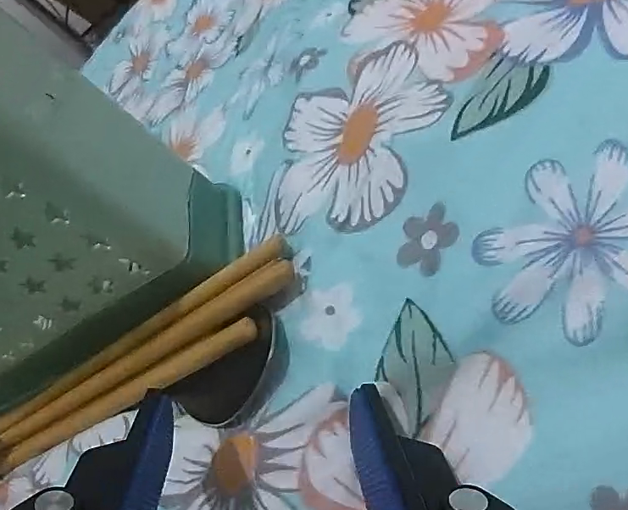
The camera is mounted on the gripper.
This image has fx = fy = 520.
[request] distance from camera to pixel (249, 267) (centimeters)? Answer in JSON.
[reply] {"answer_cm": 15}
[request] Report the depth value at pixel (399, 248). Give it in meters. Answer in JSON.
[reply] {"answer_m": 0.13}
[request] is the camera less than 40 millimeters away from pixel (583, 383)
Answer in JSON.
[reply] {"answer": false}
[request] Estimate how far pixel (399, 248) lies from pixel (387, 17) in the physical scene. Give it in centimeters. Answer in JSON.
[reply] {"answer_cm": 10}
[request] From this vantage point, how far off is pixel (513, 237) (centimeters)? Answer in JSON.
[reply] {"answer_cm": 11}
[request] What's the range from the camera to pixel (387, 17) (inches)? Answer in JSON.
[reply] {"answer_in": 7}
